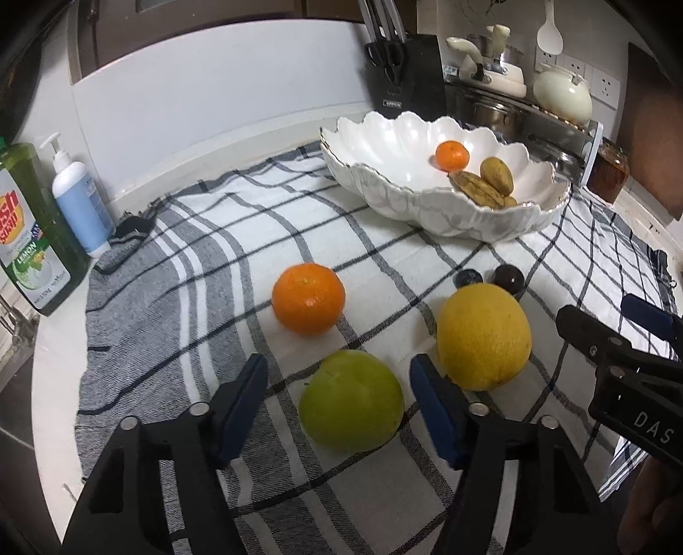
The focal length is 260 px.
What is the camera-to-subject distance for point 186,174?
321 mm

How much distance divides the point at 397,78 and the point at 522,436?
51.7 cm

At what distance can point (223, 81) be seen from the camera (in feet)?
0.897

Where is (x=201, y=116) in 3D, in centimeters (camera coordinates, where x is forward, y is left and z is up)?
(29.1, 20.6, 26.1)

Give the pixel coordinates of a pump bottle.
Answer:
(79,201)

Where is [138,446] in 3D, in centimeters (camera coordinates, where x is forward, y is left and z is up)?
(4.7, 5.6, -4.3)

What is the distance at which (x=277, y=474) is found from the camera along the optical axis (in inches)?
4.27

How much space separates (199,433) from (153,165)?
0.400m

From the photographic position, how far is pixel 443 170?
0.312 m

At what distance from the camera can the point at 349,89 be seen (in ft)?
1.349

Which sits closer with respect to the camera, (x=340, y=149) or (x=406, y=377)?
(x=406, y=377)

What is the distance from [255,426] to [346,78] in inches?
21.89

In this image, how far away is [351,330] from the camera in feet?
0.553

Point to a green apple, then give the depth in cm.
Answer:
(350, 406), 9.7 cm

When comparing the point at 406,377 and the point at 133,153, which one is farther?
the point at 133,153

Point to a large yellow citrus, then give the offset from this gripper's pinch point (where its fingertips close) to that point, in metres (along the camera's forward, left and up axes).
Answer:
(485,337), offset (-0.022, -0.069, 0.012)

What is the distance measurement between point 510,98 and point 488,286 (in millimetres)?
568

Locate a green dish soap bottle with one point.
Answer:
[26,231]

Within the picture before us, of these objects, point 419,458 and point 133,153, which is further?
point 133,153

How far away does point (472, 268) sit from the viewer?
0.660 ft

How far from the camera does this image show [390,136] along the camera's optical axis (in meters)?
0.325
